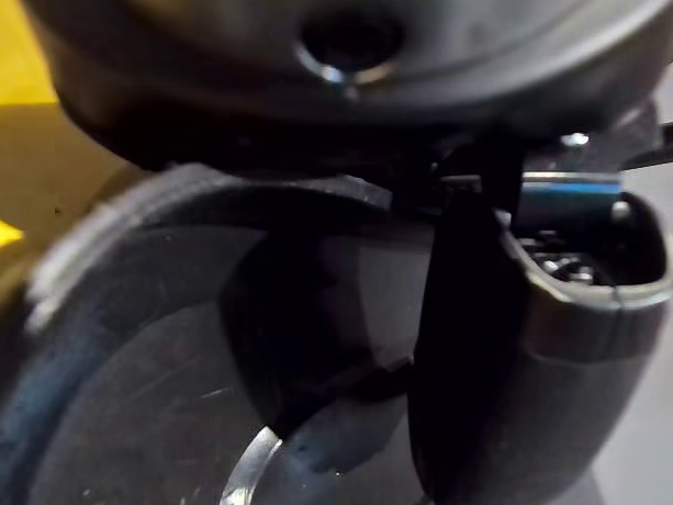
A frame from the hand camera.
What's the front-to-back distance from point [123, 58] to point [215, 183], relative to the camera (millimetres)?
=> 23
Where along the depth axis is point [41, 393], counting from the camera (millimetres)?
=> 62
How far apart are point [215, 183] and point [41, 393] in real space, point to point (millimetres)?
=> 51
